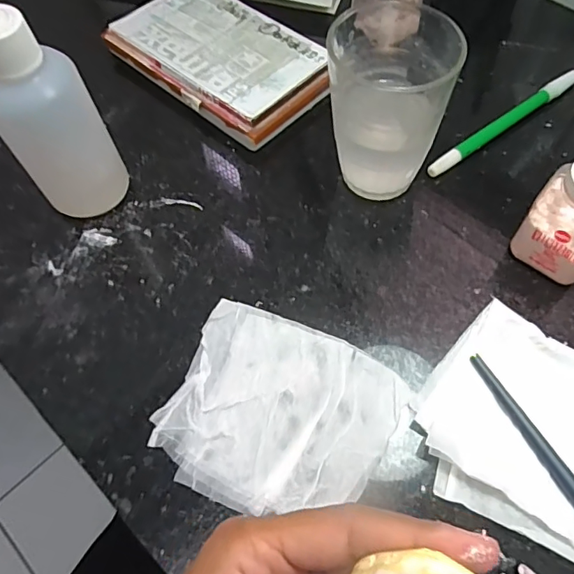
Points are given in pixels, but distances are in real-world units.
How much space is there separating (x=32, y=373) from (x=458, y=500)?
0.708 feet

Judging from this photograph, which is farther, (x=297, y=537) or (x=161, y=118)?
(x=161, y=118)

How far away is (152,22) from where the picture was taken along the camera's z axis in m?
0.364

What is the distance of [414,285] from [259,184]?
11.6 cm

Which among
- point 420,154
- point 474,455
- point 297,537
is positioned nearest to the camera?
point 297,537

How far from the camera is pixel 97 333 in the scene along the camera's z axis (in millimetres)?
276

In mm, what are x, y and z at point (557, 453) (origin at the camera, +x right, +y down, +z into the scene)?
(125, 77, 228)

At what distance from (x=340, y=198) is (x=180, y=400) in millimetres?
149

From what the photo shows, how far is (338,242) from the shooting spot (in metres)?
0.294

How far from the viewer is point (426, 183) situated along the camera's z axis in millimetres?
310

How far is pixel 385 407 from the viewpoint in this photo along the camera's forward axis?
0.810ft

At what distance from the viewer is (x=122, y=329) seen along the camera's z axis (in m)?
0.277

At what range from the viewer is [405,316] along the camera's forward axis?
27.0 centimetres

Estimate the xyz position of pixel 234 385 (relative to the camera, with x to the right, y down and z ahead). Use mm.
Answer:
(-26, 49, 258)

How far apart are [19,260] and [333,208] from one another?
0.182 metres

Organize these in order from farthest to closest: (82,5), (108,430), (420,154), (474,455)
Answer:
(82,5), (420,154), (108,430), (474,455)

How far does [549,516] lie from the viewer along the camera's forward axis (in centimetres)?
21.4

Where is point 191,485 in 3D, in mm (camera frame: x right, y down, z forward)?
(-43, 89, 238)

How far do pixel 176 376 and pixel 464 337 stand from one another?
149 mm

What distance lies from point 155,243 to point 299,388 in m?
0.121

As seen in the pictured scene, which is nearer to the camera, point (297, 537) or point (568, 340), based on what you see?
point (297, 537)

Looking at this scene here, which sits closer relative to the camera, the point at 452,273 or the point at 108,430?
the point at 108,430

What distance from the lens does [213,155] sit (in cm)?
33.4
